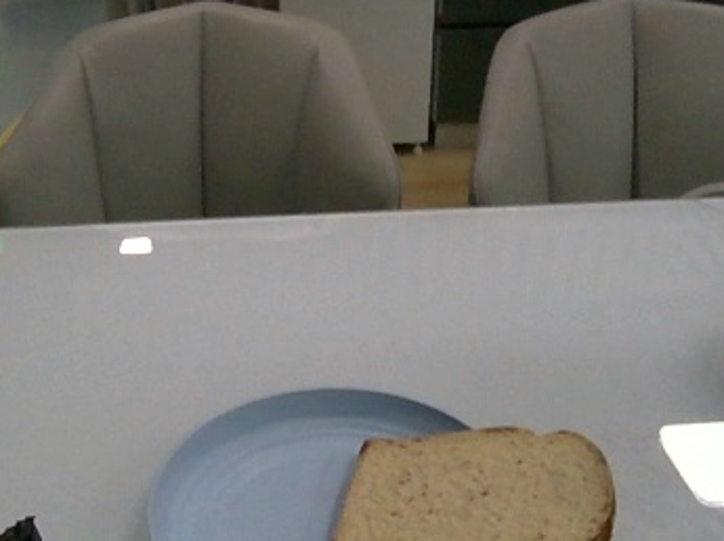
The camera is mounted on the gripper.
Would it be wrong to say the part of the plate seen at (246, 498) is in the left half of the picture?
no
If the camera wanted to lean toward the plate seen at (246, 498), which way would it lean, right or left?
left
